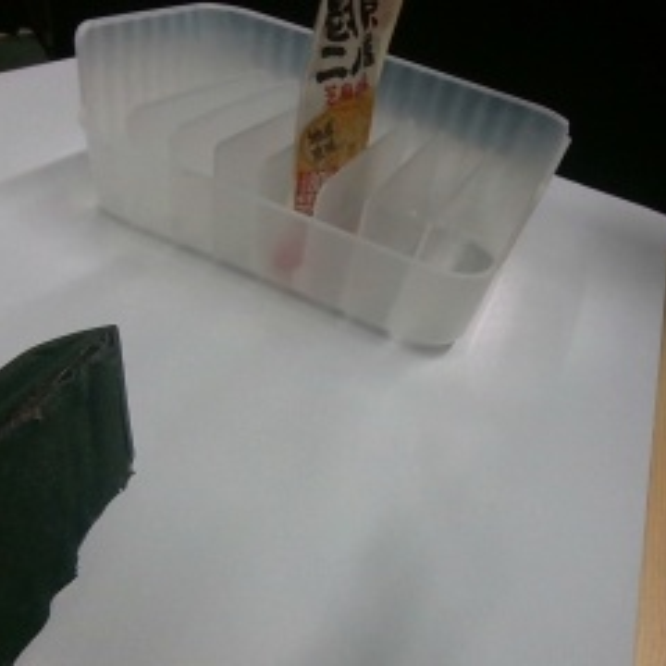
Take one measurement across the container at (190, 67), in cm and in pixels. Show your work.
Real size ≈ 25.2 cm
Edge pixels: (81, 90), (515, 238)
Size in pixels = √((515 − 81)² + (238 − 90)²) = 459 px
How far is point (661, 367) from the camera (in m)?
0.345
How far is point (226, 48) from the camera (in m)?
0.380
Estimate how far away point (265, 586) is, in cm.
18.9
